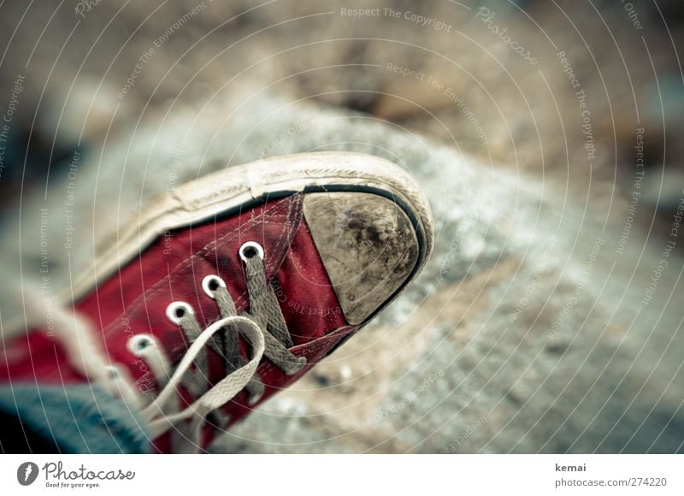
(1) I want to know how far the shoelace loop seen at (224, 345) is from the dirty rubber toe cap seen at (362, 248). (in mm) Reply in plain English.
Solution: Roughly 91 mm.
(2) Looking at this photo, what's the depth of the spot at pixel (563, 312) (mm)? Reply in plain English.
Solution: About 419 mm.
(3) What's the distance to the shoelace loop seen at (224, 345) from the camera position (mm)? Reply in plain English.
Solution: The shoelace loop seen at (224, 345) sits about 378 mm away.
(4) Tell me the distance from the viewpoint to the spot at pixel (552, 370). (in mm) Reply in plain English.
Solution: 423 mm from the camera.
(5) Report the point-to-point distance between the spot at pixel (563, 312) and the spot at pixel (552, 370). (in mm) Reply in plain English.
Solution: The distance is about 36 mm.
(6) Compute the depth of the dirty rubber toe cap seen at (362, 248) in camera coordinates. (in mm) Reply in plain English.
Solution: The depth is 378 mm.
